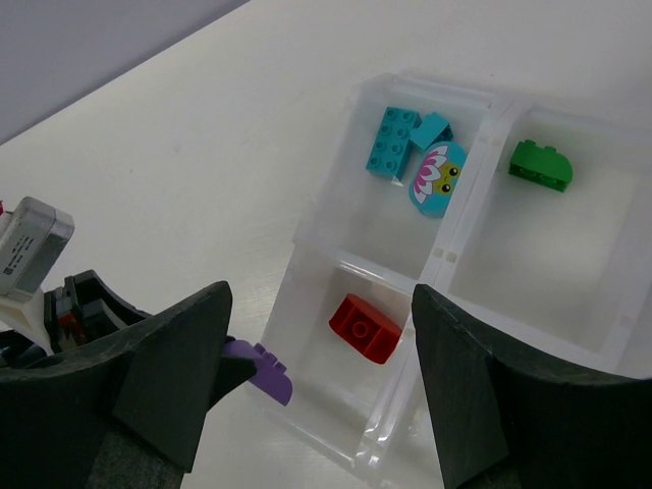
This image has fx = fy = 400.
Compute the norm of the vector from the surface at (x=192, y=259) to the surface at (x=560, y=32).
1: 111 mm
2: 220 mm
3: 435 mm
3
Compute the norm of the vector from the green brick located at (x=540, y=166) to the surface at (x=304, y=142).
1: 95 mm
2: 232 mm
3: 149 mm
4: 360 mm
2
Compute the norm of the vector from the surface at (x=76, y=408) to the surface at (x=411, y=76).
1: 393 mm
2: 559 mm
1
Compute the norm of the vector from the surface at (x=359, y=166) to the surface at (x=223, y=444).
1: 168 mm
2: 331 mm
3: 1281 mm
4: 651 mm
2
